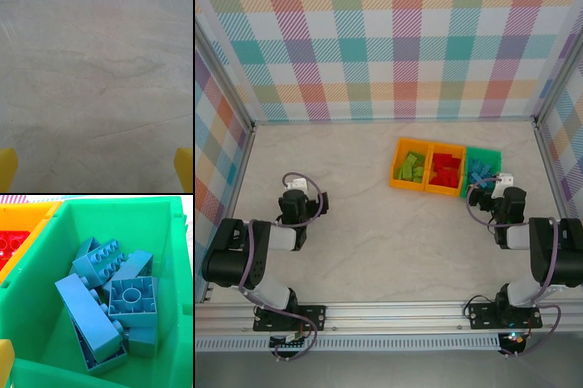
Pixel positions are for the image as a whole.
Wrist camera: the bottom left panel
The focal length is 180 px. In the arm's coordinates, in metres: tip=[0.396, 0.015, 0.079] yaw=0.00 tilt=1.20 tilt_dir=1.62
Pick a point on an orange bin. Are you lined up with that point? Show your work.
Orange bin: at (23, 212)
Going straight down, the gripper lands at: (105, 362)
Offset right in the image ~ -0.086 m
Offset up in the image ~ 0.161 m
Image right, in the arm's axes = (cos(yaw), sin(yaw)) = (cos(0.00), sin(0.00)) = (1.000, 0.000)
Image up, in the arm's axes = (-sin(yaw), cos(yaw)) = (0.000, 1.000)
Move = offset right * image right + offset up * image up = -0.086 * (1.000, 0.000) + 0.161 * (0.000, 1.000) = (-0.086, 0.161) m
Goal = tip + move = (0.396, 0.015) + (-0.086, 0.161) = (0.310, 0.176) m
Length of the move = sqrt((-0.086)**2 + 0.161**2) = 0.183 m
Lined up (within 0.02 m)? 0.183 >= 0.02, so no
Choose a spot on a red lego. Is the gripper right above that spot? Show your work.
Red lego: at (0, 243)
Going straight down, the gripper lands at: (105, 362)
Offset right in the image ~ -0.111 m
Offset up in the image ~ 0.126 m
Image right, in the arm's axes = (cos(yaw), sin(yaw)) = (cos(0.00), sin(0.00)) = (1.000, 0.000)
Image up, in the arm's axes = (-sin(yaw), cos(yaw)) = (0.000, 1.000)
Move = offset right * image right + offset up * image up = -0.111 * (1.000, 0.000) + 0.126 * (0.000, 1.000) = (-0.111, 0.126) m
Goal = tip + move = (0.396, 0.015) + (-0.111, 0.126) = (0.285, 0.141) m
Length of the move = sqrt((-0.111)**2 + 0.126**2) = 0.168 m
Lined up (within 0.02 m)? 0.168 >= 0.02, so no
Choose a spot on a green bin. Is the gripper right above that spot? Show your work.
Green bin: at (117, 201)
Going straight down, the gripper lands at: (105, 362)
Offset right in the image ~ 0.022 m
Offset up in the image ~ 0.146 m
Image right, in the arm's axes = (cos(yaw), sin(yaw)) = (cos(0.00), sin(0.00)) = (1.000, 0.000)
Image up, in the arm's axes = (-sin(yaw), cos(yaw)) = (0.000, 1.000)
Move = offset right * image right + offset up * image up = 0.022 * (1.000, 0.000) + 0.146 * (0.000, 1.000) = (0.022, 0.146) m
Goal = tip + move = (0.396, 0.015) + (0.022, 0.146) = (0.418, 0.161) m
Length of the move = sqrt(0.022**2 + 0.146**2) = 0.148 m
Lined up (within 0.02 m)? 0.148 >= 0.02, so no
